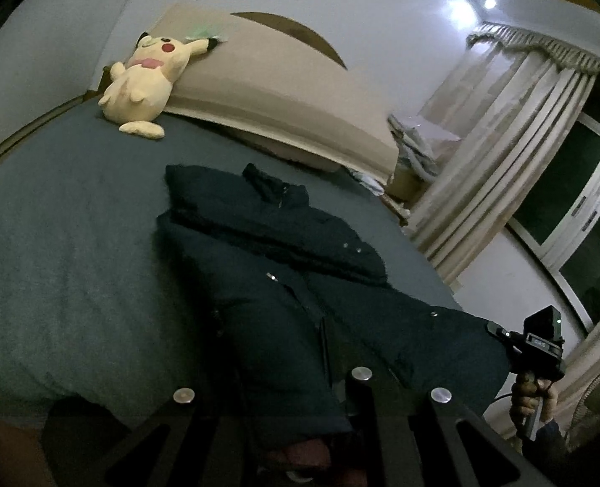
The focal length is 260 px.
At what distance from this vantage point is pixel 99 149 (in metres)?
0.39

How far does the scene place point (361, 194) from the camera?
4.095 ft

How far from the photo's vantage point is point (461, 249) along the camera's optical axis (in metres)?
1.43

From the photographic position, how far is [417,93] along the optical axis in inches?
76.08

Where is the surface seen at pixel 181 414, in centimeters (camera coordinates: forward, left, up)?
(6.6, 4.1, -5.7)

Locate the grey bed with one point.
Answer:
(68,239)

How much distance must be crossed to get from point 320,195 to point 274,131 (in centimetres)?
27.9

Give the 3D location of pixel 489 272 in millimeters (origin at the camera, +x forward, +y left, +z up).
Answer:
(1282, -1179, -162)

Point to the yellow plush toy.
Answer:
(144,87)

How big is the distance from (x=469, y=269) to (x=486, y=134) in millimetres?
985

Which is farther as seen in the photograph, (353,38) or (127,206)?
(353,38)

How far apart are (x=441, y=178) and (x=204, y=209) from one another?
179.6 cm

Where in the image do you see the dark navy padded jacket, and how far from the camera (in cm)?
(291,272), 40.0 cm

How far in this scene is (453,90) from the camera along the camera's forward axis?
68.59 inches

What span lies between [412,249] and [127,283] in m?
1.06

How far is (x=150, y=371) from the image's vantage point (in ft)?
0.66

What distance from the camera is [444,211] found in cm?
158.2

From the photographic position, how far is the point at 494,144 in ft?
4.28

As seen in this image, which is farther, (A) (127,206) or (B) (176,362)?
(A) (127,206)

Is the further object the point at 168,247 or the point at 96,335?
the point at 168,247
